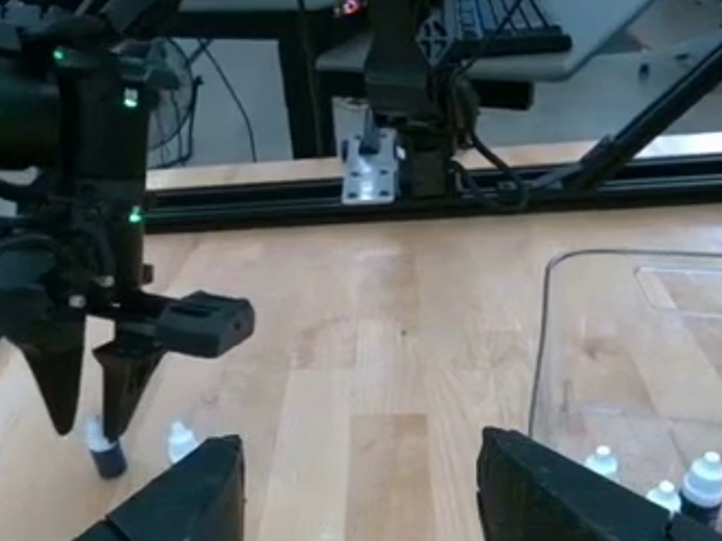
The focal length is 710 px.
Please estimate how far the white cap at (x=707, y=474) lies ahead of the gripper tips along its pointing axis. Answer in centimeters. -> 19.1
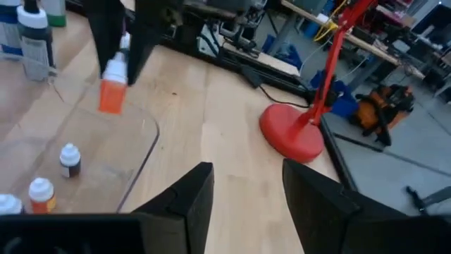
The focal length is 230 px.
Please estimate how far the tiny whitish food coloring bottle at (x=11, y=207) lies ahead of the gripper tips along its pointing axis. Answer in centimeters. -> 5.3
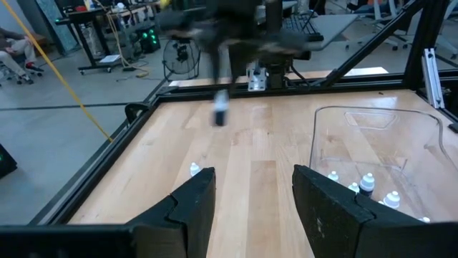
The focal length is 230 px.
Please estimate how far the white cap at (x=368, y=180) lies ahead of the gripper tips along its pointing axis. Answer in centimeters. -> 19.1
